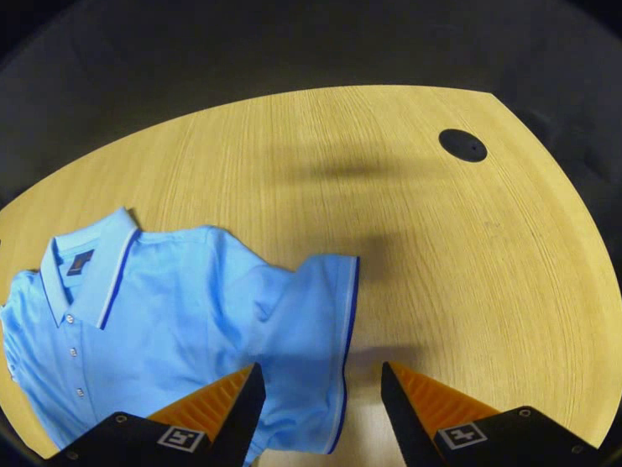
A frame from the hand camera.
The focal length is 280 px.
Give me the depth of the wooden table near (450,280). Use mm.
Approximately 158 millimetres.
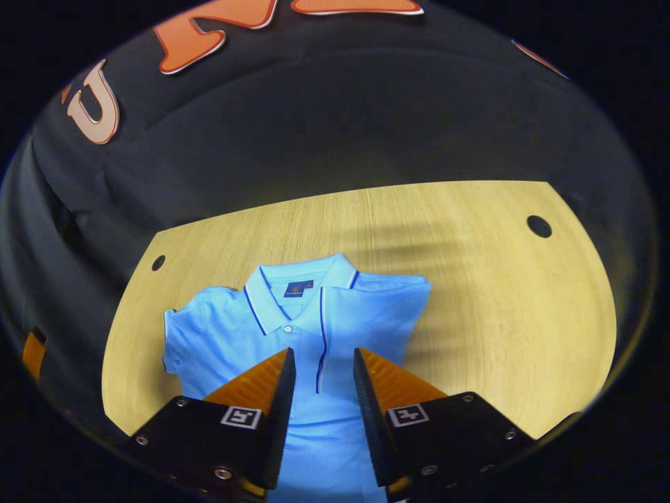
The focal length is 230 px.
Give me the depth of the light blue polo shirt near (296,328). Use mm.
Approximately 261 millimetres.
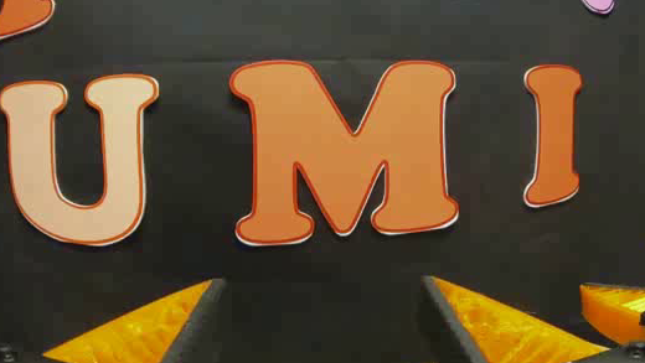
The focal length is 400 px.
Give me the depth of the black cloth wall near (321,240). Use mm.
Approximately 611 millimetres.
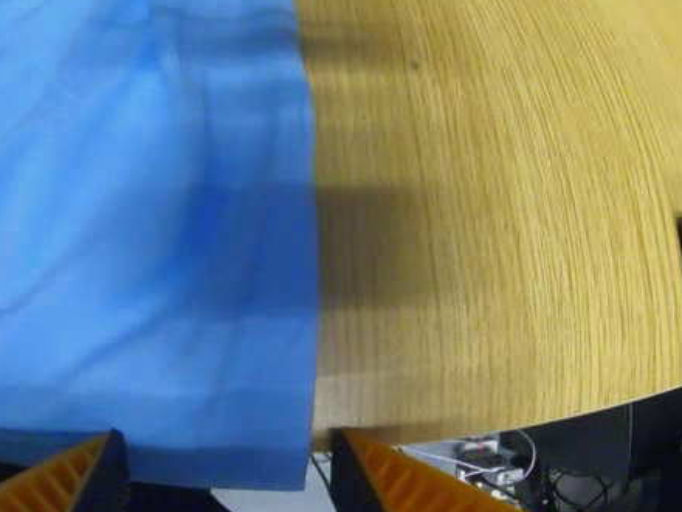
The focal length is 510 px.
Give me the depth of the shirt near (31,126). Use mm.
Approximately 128 millimetres.
